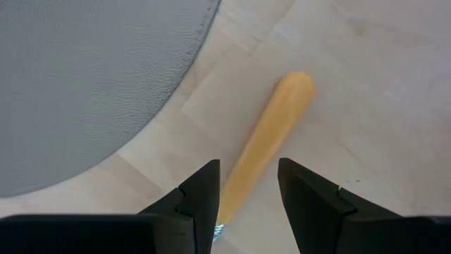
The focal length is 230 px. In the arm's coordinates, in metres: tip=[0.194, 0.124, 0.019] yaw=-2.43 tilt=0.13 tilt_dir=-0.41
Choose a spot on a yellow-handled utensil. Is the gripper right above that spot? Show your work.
Yellow-handled utensil: at (266, 141)
Where the gripper would land: (247, 153)
Gap right in the picture ~ 0.011 m
Gap up in the picture ~ 0.008 m
Picture right, in the arm's axes = (cos(yaw), sin(yaw)) = (cos(-2.43), sin(-2.43)) = (-0.757, -0.653)
Picture up, in the arm's axes = (-sin(yaw), cos(yaw)) = (0.653, -0.757)
Move = gap right * picture right + gap up * picture up = 0.011 * (-0.757, -0.653) + 0.008 * (0.653, -0.757) = (-0.003, -0.013) m
New position = tip + move = (0.194, 0.124) + (-0.003, -0.013) = (0.191, 0.111) m
Length of the move = sqrt((-0.003)**2 + (-0.013)**2) = 0.013 m
Lined up (within 0.02 m)? 0.013 < 0.02, so yes
